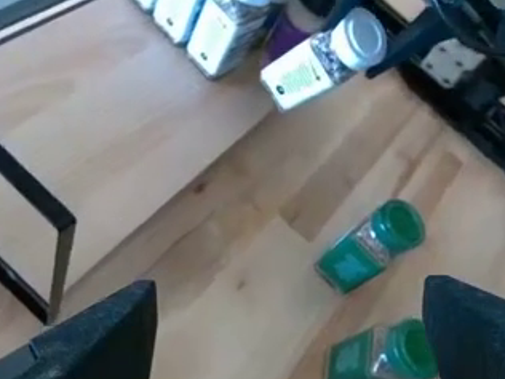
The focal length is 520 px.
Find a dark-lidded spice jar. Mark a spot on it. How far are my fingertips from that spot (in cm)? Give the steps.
Where the fingertips would meet: at (284, 299), depth ≈ 11.0 cm
Dark-lidded spice jar: at (387, 234), depth ≈ 41.8 cm
Ahead = object depth - fingertip depth = 41.8 - 11.0 = 30.8 cm
Right of the fingertips ≈ 11.2 cm
Down from the fingertips ≈ 0.1 cm
Total distance = √(ahead² + right² + down²) = √(30.8² + 11.2² + 0.1²) = 32.8 cm
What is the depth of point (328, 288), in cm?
49.8
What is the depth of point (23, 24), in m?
0.491
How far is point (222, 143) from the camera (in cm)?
47.5
